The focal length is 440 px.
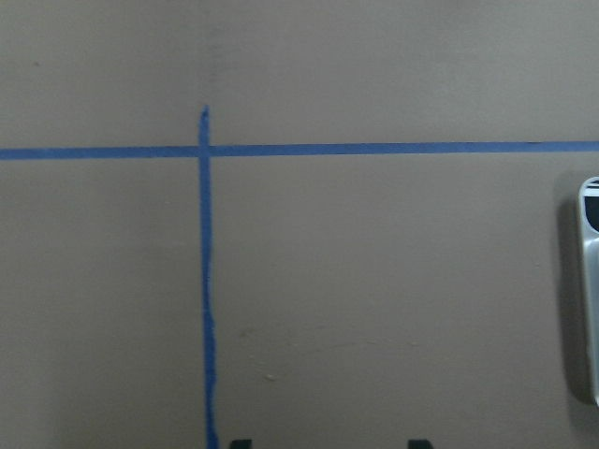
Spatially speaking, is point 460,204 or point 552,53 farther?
point 552,53

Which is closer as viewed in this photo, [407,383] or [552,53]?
[407,383]

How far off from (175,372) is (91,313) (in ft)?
0.276

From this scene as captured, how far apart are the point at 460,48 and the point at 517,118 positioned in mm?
85

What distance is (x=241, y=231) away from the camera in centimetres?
37.4

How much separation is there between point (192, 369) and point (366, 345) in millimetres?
147

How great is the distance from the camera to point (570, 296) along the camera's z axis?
38.8cm

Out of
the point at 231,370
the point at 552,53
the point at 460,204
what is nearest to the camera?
the point at 231,370

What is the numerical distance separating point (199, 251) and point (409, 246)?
7.18 inches

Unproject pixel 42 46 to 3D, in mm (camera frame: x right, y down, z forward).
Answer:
(-224, -158, 377)

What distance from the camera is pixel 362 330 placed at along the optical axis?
373mm

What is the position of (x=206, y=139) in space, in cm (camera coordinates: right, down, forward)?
(-8.2, -7.6, 38.1)

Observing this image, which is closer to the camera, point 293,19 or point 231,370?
point 231,370

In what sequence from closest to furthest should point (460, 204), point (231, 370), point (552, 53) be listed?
point (231, 370)
point (460, 204)
point (552, 53)

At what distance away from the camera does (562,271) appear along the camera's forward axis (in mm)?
391

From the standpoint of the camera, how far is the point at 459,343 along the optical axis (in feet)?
1.241

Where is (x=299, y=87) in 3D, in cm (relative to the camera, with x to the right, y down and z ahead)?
(-0.1, -12.6, 39.4)

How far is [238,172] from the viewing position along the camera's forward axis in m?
0.380

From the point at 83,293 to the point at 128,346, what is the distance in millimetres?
57

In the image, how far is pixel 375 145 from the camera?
15.49 inches

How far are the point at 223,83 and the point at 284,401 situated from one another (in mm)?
280

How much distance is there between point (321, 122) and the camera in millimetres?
392

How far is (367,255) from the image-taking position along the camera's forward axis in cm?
38.1
